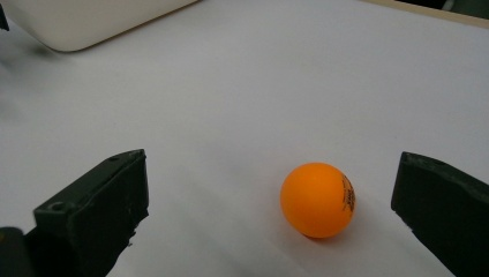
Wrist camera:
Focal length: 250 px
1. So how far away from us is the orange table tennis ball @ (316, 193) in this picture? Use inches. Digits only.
5.0
